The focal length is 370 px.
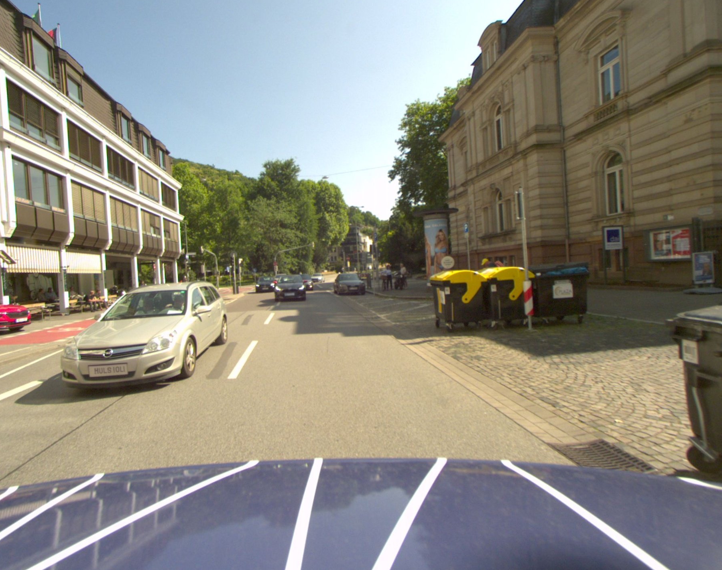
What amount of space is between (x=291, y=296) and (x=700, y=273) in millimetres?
15526

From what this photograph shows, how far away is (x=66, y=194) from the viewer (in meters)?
17.2

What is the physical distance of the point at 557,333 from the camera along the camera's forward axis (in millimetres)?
8734

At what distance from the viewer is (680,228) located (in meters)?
13.5

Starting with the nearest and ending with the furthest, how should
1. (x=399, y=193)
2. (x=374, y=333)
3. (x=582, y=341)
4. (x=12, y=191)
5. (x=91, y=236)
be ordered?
1. (x=582, y=341)
2. (x=374, y=333)
3. (x=12, y=191)
4. (x=91, y=236)
5. (x=399, y=193)

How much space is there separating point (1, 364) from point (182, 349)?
6462mm

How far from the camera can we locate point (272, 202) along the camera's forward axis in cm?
7578

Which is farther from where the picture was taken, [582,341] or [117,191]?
[117,191]

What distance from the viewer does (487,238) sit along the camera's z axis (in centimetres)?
2268

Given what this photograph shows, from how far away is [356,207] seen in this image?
63.0 m

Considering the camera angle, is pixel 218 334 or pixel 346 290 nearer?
pixel 218 334

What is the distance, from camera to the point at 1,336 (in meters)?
11.7

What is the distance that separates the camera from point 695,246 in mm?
12201

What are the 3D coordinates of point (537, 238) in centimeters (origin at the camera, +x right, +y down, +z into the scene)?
(833, -227, 1880)

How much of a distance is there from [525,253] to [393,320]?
10.4 metres

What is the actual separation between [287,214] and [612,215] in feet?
191

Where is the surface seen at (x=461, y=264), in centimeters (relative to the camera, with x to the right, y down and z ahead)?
(771, -166, 3017)

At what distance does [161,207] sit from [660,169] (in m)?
31.6

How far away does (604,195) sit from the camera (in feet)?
54.7

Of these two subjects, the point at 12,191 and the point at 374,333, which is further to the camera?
the point at 12,191

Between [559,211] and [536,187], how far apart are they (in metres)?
1.54

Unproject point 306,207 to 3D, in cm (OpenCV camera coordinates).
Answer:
(-1169, -1594, 7408)

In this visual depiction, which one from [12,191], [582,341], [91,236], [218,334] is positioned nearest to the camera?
[218,334]
